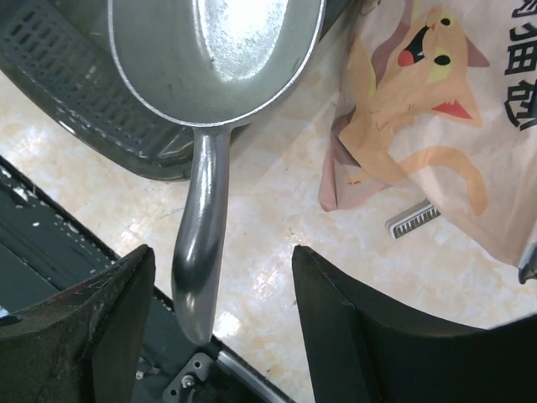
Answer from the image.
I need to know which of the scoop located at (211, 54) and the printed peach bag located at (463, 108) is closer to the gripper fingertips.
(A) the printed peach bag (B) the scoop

B

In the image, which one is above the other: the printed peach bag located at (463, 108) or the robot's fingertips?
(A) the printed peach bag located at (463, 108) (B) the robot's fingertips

A

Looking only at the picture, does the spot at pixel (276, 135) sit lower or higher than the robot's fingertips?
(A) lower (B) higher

B

